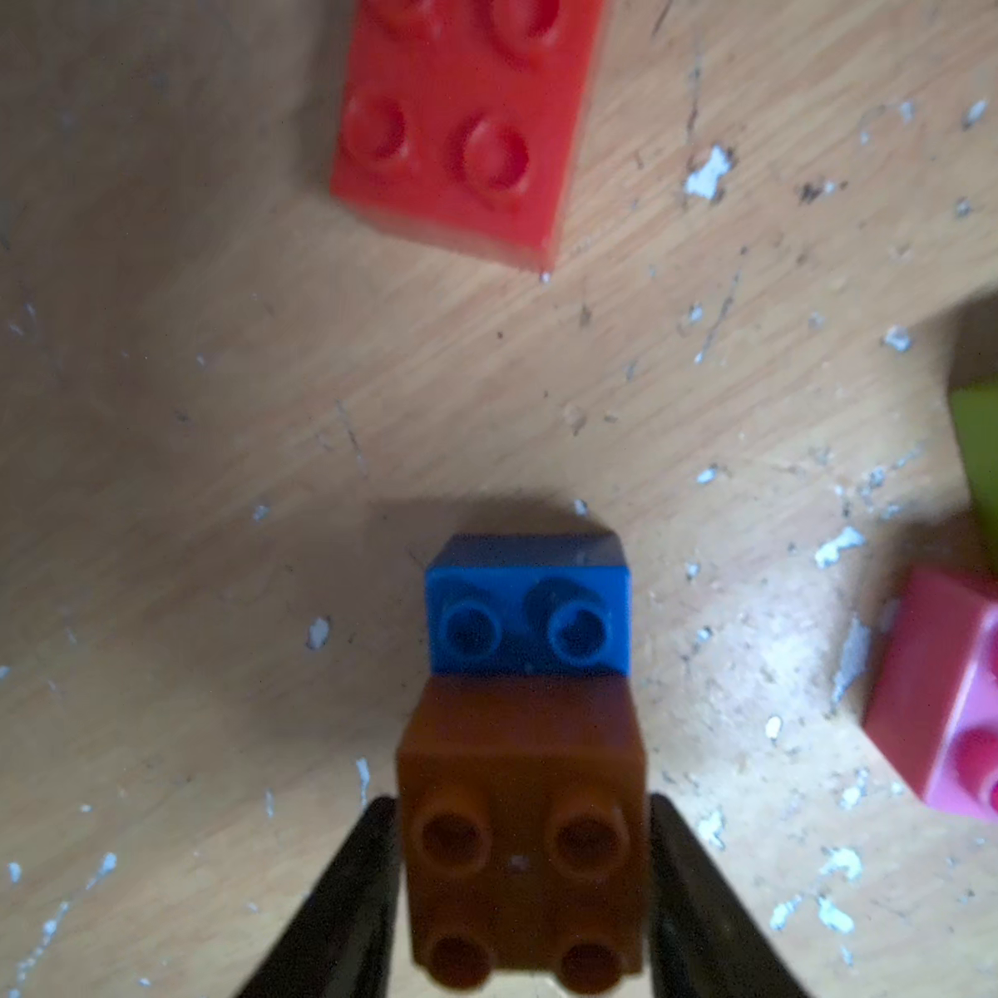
Input: Measure the sideways offset of the blue brick at column 527, row 618 from the jaws. Use mm. Just the number. Count right as positive.
Output: 3
Input: To aim straight at the blue brick at column 527, row 618, how far up or down in the end effector's frame should the gripper travel (mm)? Just the number. Positive means up.
Output: 34
Input: What is the current distance between the fingertips and the orange brick at column 520, row 873 (mm)? Just the number.
Output: 20
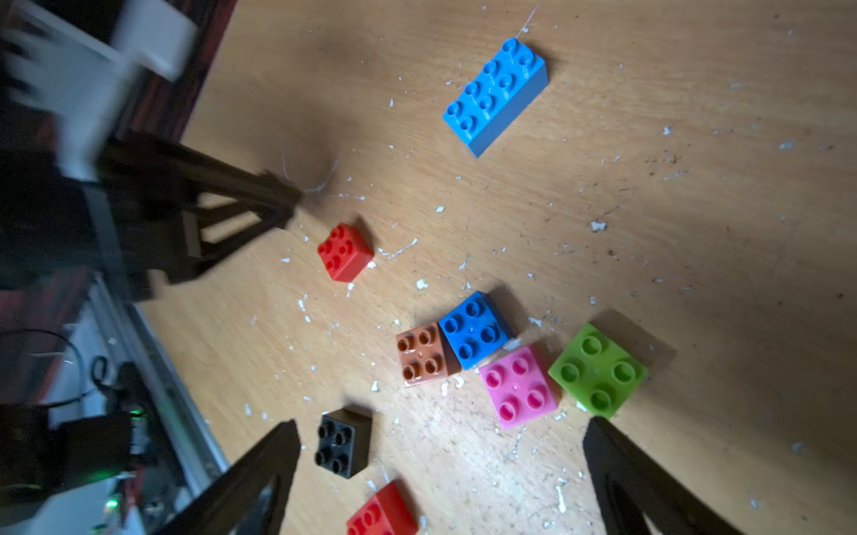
Input: Measure the sideways offset of the blue brick at column 476, row 329 from the jaws. Use mm. Just the number. Use signs: + is right.
Output: 23
Input: What is the current distance between the fingertips and the green brick at column 597, row 369 (mm)? Just the number.
Output: 90
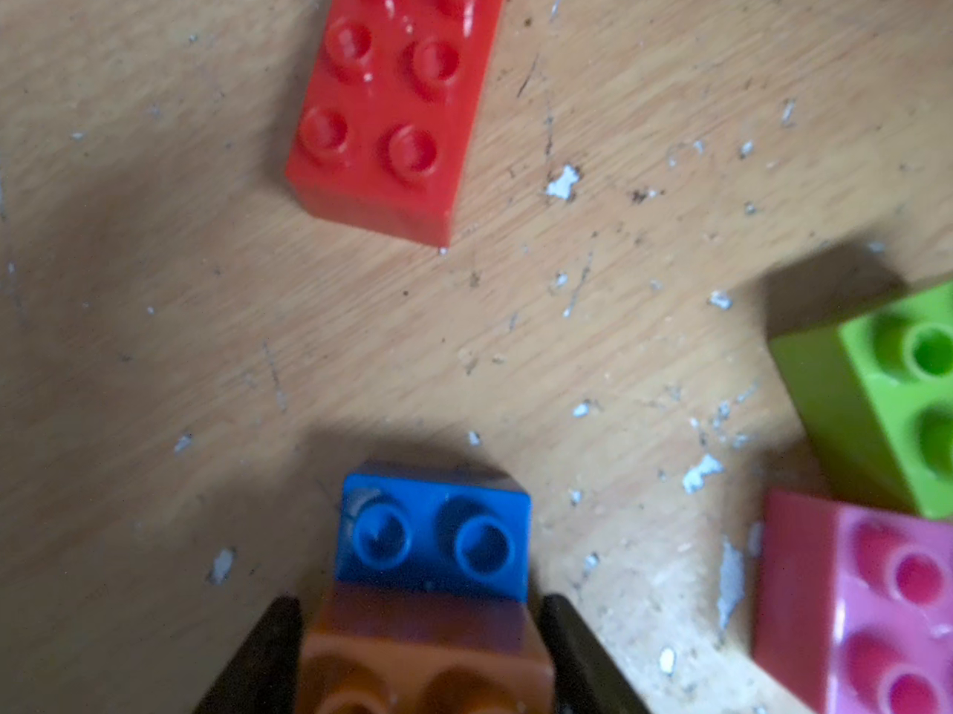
Input: Measure the sideways offset of the blue brick at column 434, row 543 from the jaws. Use mm. Just the number. Count right as positive.
Output: 4
Input: What is the current distance between the fingertips and the orange brick at column 423, row 696 (mm)? Just the number.
Output: 28
